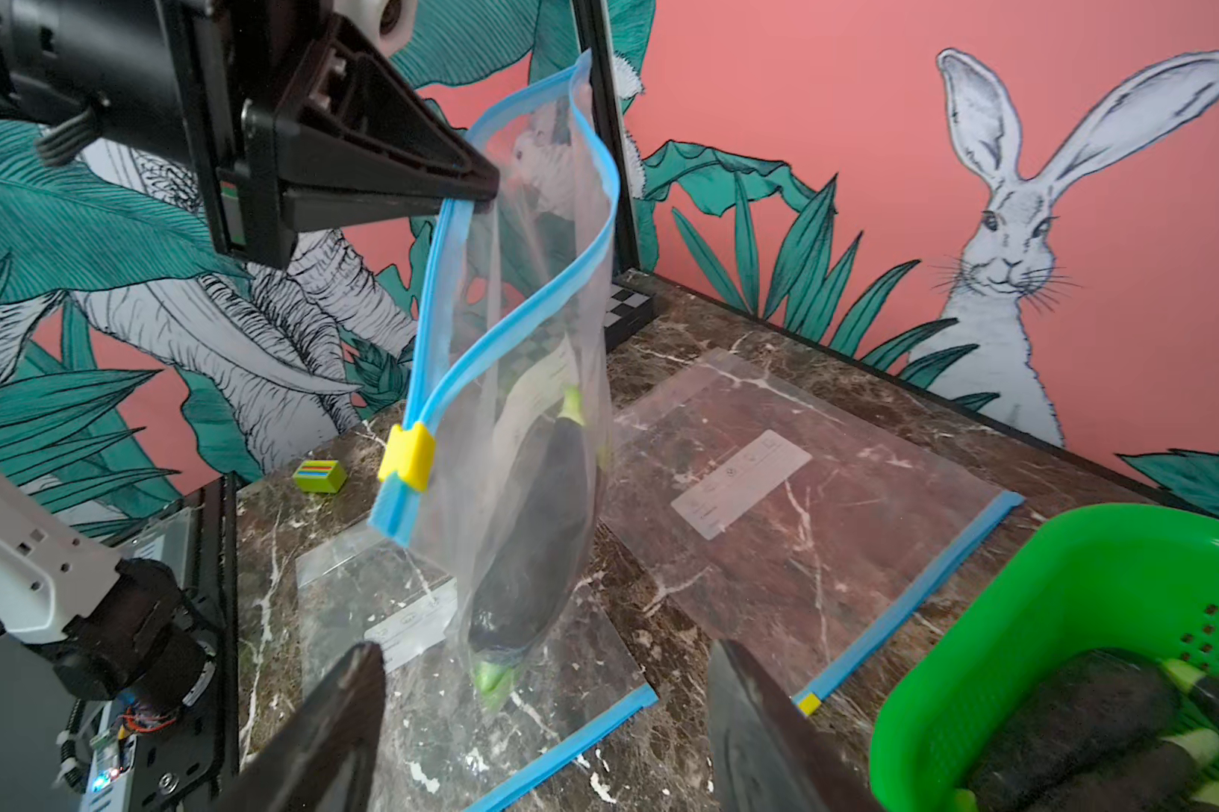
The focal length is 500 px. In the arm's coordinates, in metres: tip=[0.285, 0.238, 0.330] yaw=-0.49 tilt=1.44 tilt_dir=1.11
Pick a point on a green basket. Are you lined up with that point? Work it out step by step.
Green basket: pixel (1101, 583)
Spot straight below the gripper: below the picture
Gap right in the picture ≈ 0.288 m
Gap up in the picture ≈ 0.133 m
Picture right, in the arm's axes = (cos(yaw), sin(yaw)) = (cos(-0.49), sin(-0.49)) = (0.882, -0.471)
Picture up, in the arm's axes = (-sin(yaw), cos(yaw)) = (0.471, 0.882)
Move = gap right × picture right + gap up × picture up = 0.288 × (0.882, -0.471) + 0.133 × (0.471, 0.882) = (0.317, -0.018) m
Goal = tip + move = (0.285, 0.238) + (0.317, -0.018) = (0.602, 0.220) m
Length of the move = √(0.317² + (-0.018)²) = 0.318 m
Lined up (within 0.02 m)? 0.318 ≥ 0.02, so no
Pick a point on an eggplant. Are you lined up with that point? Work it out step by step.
Eggplant: pixel (1106, 701)
Spot straight below the gripper: below the picture
Gap right in the picture ≈ 0.262 m
Gap up in the picture ≈ 0.085 m
Picture right, in the arm's axes = (cos(yaw), sin(yaw)) = (cos(-0.49), sin(-0.49)) = (0.882, -0.471)
Picture up, in the arm's axes = (-sin(yaw), cos(yaw)) = (0.471, 0.882)
Move = gap right × picture right + gap up × picture up = 0.262 × (0.882, -0.471) + 0.085 × (0.471, 0.882) = (0.271, -0.048) m
Goal = tip + move = (0.285, 0.238) + (0.271, -0.048) = (0.556, 0.190) m
Length of the move = √(0.271² + (-0.048)²) = 0.275 m
Lined up (within 0.02 m)? 0.275 ≥ 0.02, so no
